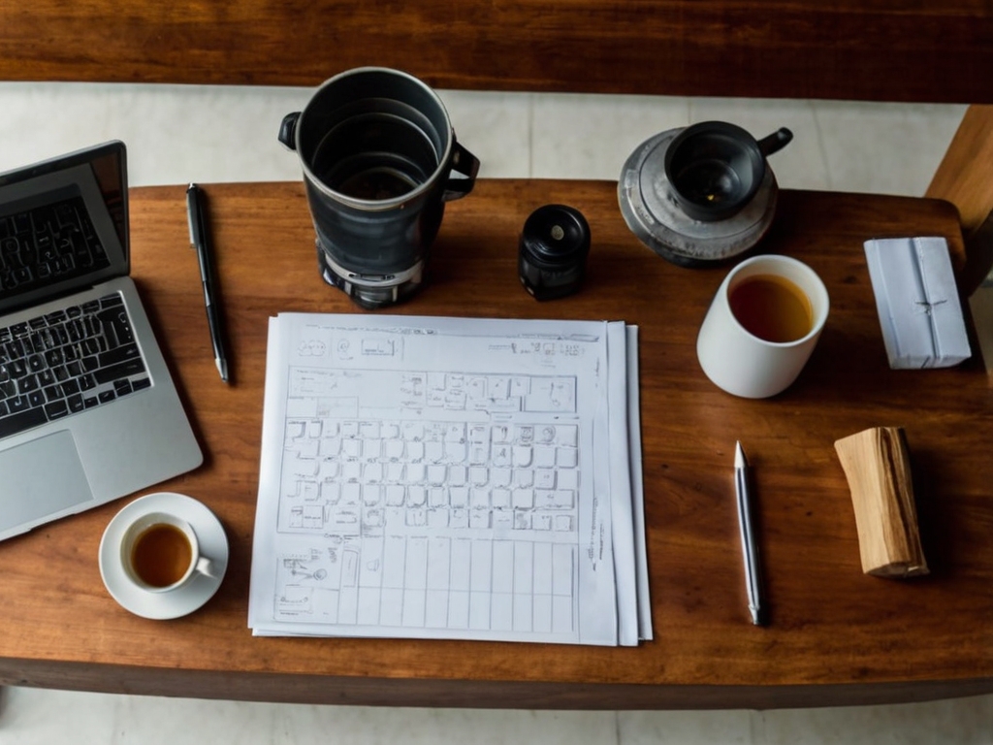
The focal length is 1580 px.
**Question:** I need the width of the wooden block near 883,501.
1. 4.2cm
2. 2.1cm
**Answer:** 1

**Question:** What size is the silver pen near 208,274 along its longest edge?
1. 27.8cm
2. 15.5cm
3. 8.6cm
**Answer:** 2

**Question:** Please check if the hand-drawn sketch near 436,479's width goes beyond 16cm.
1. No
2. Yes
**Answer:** 2

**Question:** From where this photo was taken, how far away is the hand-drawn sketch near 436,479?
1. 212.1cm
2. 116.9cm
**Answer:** 2

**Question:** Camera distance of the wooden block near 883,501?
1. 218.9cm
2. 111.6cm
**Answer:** 2

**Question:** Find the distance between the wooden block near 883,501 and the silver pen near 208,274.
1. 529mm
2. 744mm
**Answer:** 1

